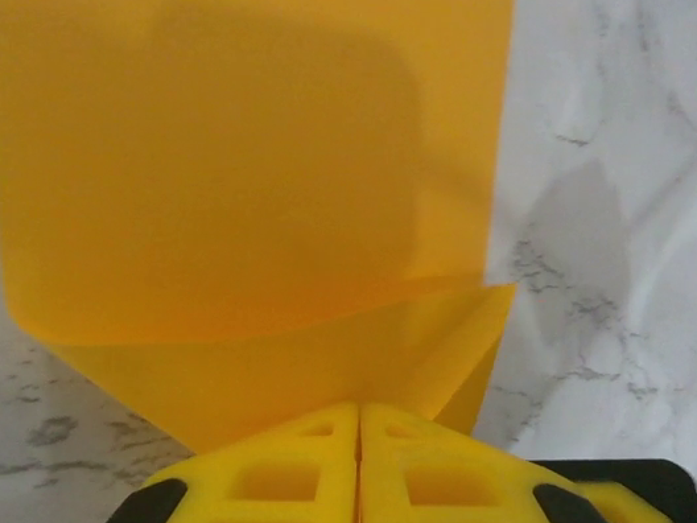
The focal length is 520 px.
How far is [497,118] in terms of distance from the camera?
0.401 feet

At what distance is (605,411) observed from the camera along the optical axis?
0.182 m

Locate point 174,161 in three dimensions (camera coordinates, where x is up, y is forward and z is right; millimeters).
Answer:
(15, 78, -26)

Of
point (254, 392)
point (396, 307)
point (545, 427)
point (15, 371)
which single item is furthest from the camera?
point (545, 427)

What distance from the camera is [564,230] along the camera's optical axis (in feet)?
0.484

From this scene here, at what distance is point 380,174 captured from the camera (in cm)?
10.3

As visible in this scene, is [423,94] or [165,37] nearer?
[165,37]

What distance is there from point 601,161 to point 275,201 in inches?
4.43

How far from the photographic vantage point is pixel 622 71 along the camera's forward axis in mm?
155

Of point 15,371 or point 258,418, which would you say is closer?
point 15,371

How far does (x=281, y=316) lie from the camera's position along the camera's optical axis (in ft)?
0.306

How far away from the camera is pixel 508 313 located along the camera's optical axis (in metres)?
0.136

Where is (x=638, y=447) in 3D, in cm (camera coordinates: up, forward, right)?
(-7.6, 20.7, 11.8)

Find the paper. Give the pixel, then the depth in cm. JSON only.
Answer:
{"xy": [251, 152], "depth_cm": 8.5}

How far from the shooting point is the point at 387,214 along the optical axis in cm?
10.5

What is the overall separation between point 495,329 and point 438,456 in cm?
6.9

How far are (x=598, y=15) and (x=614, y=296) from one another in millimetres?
88
